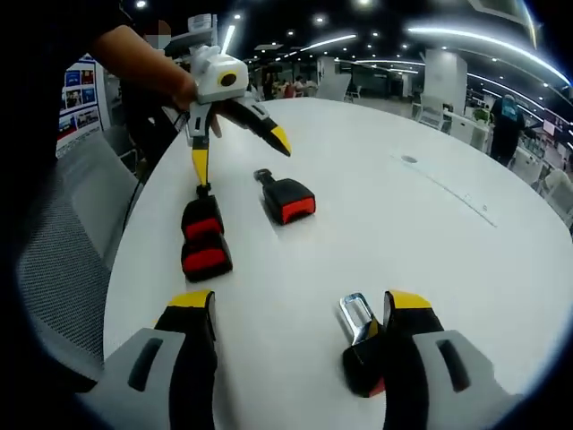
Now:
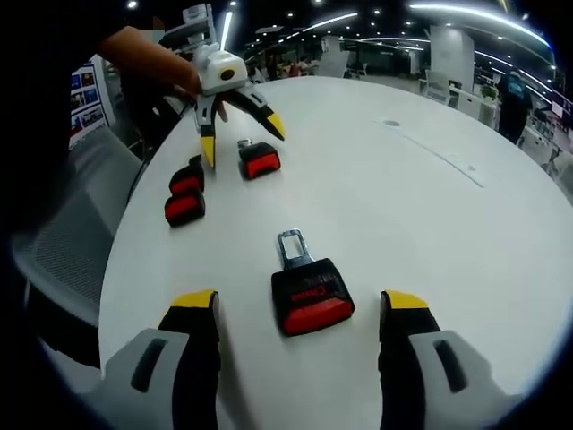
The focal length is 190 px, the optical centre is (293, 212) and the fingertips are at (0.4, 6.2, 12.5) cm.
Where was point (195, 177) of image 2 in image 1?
[214, 219]
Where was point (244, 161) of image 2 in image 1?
[271, 201]
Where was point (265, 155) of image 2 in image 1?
[299, 200]
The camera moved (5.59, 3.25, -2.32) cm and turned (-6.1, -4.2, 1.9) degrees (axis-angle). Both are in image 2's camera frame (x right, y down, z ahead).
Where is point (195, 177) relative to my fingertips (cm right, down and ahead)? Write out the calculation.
Match in image 1: (214, 219)
Lens distortion: too large to triangulate
Depth ≈ 23.8 cm
Right of the camera ≈ -13.7 cm
Down from the camera ≈ -4.8 cm
Offset = (right, down, depth) − fingertips = (-13.7, -4.8, 23.8) − (0.4, 6.2, 12.5) = (-14.1, -11.0, 11.3) cm
Would closing now pinch that exact spot? no
